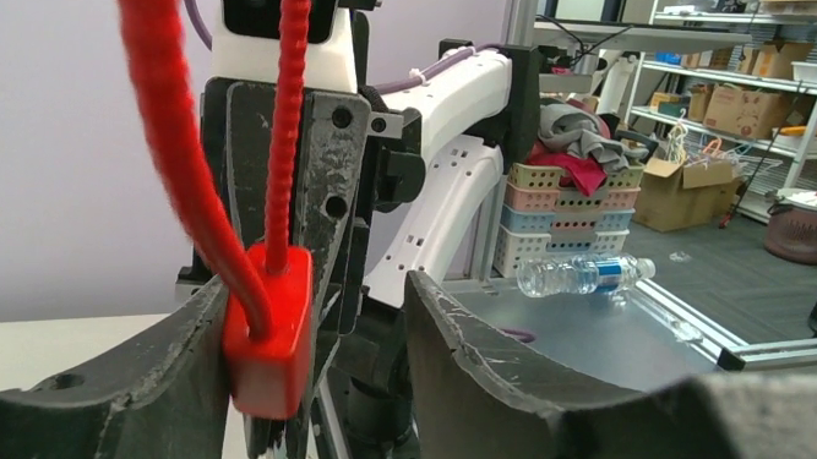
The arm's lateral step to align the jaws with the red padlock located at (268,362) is 11 millimeters to the left.
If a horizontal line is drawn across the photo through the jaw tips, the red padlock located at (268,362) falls below it.
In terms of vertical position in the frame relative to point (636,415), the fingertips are further up.
